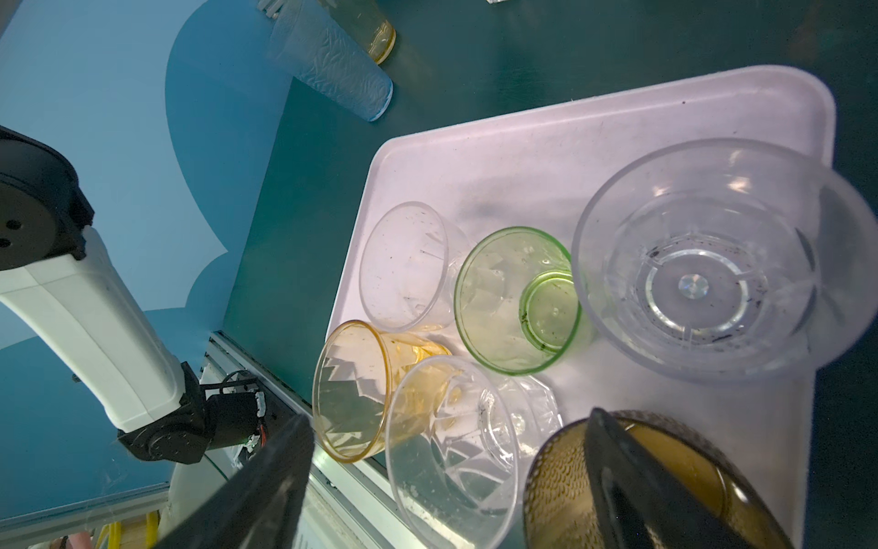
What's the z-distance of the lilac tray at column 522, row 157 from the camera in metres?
0.272 meters.

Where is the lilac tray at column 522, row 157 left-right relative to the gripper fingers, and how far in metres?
Right by 0.075 meters.

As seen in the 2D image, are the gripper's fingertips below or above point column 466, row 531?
Above.

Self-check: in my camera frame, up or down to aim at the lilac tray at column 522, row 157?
Up.

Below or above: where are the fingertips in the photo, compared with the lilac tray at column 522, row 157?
Below.

